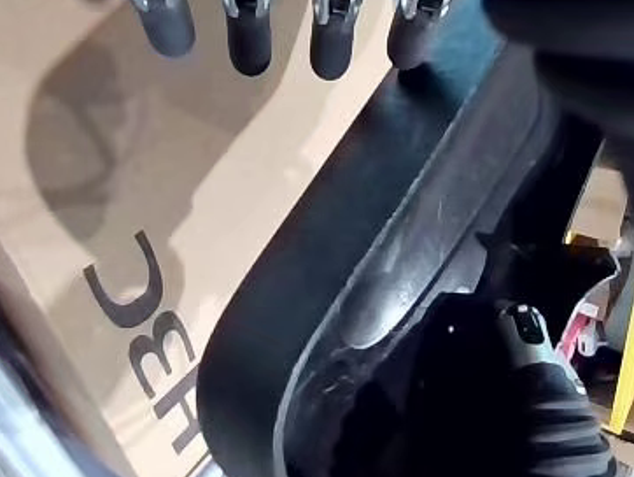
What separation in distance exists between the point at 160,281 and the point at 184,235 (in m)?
0.030

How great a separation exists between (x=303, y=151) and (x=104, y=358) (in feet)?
0.637

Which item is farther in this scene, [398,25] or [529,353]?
[529,353]

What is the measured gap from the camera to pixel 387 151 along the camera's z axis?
0.169m

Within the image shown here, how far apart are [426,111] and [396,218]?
39 millimetres

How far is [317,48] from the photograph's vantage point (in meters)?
0.162

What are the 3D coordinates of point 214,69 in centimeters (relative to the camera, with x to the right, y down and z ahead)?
(-5.9, -9.8, 31.0)

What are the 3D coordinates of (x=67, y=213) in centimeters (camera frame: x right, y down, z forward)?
(-12.1, -1.2, 26.1)

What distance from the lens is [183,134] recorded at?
0.994 ft

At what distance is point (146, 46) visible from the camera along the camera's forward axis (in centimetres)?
26.9

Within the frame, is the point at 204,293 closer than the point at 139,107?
No

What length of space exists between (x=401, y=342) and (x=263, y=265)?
111 millimetres

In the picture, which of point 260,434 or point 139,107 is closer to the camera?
point 260,434

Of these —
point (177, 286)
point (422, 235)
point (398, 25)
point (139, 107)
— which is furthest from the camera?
point (177, 286)

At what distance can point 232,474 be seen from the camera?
0.546 ft

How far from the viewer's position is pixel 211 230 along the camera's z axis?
34.0 centimetres

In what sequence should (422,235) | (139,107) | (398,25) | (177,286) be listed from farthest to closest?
(177,286), (139,107), (422,235), (398,25)

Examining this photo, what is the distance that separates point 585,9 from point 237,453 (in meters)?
0.141

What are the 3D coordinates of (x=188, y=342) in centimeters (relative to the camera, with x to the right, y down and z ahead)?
(-8.2, 6.7, 34.9)

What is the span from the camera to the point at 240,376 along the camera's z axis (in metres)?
0.155

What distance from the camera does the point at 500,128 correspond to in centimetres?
24.4

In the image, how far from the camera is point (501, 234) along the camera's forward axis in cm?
28.9

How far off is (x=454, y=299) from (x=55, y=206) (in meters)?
0.199
